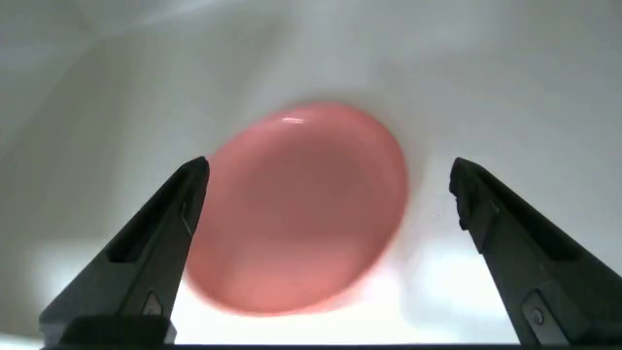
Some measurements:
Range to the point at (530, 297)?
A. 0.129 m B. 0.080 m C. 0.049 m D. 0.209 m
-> B
